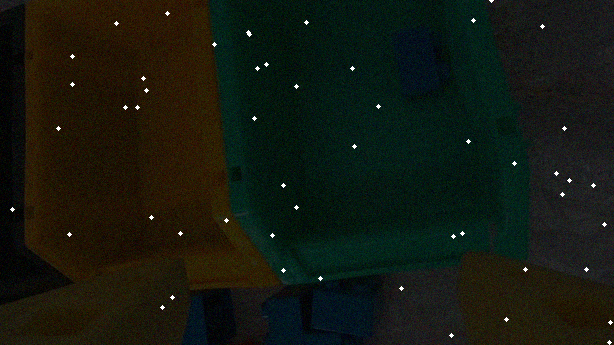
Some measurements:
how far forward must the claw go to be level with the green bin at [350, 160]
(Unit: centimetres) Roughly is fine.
14 centimeters
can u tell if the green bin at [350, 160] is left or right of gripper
right
